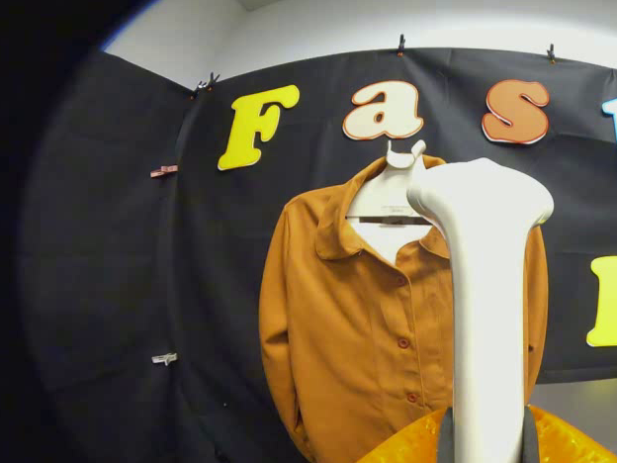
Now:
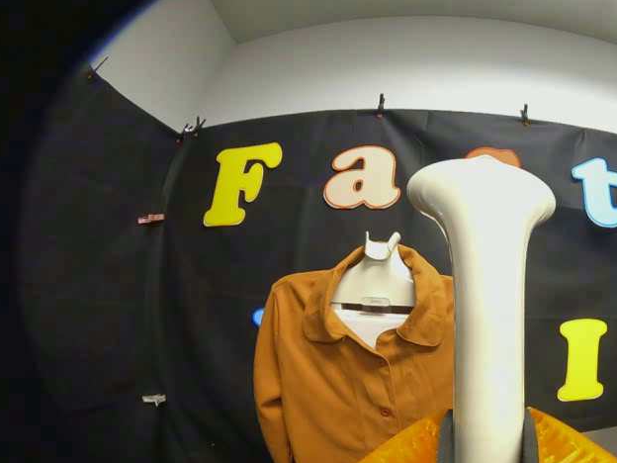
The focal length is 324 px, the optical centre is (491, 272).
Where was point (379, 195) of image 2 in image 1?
[400, 125]
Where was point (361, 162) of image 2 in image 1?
[382, 96]
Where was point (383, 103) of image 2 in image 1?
[403, 43]
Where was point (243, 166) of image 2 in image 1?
[259, 109]
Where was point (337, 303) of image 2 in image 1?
[354, 216]
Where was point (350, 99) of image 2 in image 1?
[369, 41]
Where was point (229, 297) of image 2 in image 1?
[243, 238]
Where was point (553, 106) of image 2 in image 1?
[580, 48]
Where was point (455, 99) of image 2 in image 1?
[478, 38]
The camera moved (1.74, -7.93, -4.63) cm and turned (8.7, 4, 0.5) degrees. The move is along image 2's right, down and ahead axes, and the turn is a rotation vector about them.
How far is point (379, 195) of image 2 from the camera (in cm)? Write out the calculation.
In image 1: (400, 125)
Lens distortion: too large to triangulate
Depth ≈ 88.5 cm
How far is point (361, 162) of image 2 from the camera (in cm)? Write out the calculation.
In image 1: (382, 96)
Lens distortion: too large to triangulate
Depth ≈ 88.7 cm
